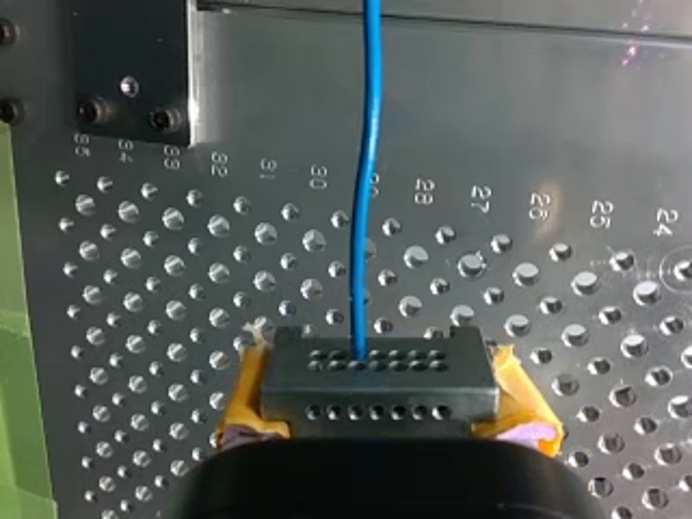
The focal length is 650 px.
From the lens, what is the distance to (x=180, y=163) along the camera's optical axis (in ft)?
0.842

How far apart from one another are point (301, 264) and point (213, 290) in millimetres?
42

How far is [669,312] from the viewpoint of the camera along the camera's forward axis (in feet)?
0.719

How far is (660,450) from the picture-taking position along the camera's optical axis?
0.235 m

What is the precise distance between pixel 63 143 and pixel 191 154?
57 mm

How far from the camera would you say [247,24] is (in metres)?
0.232

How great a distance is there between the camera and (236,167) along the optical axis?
25.0 centimetres

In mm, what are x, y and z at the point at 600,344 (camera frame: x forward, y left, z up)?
(229, -91, -31)

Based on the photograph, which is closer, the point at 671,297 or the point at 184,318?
the point at 671,297

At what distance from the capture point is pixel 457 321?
0.243 m

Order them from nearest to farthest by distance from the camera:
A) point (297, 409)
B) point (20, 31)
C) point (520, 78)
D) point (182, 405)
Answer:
point (297, 409) < point (520, 78) < point (20, 31) < point (182, 405)

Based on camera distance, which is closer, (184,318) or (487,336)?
(487,336)

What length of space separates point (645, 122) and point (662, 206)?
2.8cm

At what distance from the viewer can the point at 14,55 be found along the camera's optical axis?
0.863 feet

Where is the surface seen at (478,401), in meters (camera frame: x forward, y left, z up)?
(0.110, -0.023, -0.024)

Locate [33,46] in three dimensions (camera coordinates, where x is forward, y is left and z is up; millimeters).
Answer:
(259, 121, 82)

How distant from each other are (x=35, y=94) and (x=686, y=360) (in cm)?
26.5

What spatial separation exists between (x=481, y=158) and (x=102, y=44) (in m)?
0.146

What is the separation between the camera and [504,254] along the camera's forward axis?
9.05 inches

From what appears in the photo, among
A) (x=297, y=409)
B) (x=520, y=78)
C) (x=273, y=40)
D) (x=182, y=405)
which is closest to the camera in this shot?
(x=297, y=409)

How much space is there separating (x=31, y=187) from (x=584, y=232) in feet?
0.731

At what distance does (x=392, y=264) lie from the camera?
0.244 m

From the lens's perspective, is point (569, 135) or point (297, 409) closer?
point (297, 409)
